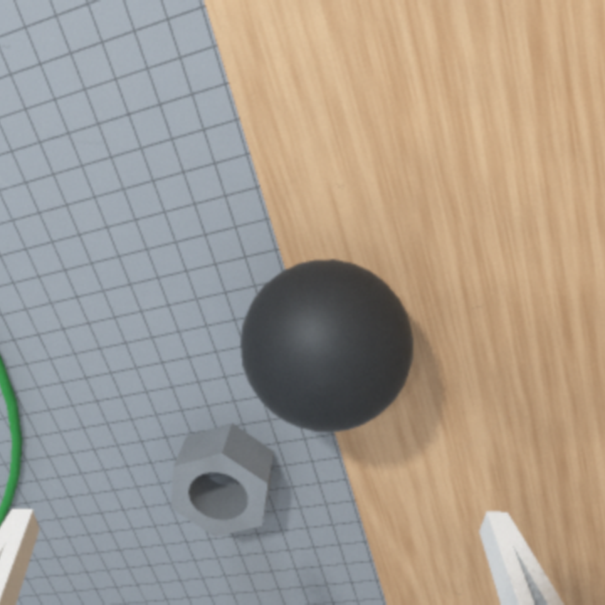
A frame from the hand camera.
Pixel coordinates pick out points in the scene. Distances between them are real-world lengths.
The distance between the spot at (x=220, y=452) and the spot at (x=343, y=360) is 8.6cm.
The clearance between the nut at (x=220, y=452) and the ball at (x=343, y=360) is 4.0cm.
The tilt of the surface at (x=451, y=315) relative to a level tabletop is 0°.
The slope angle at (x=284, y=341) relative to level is 37°.
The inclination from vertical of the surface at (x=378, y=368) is 52°.
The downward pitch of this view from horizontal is 65°.
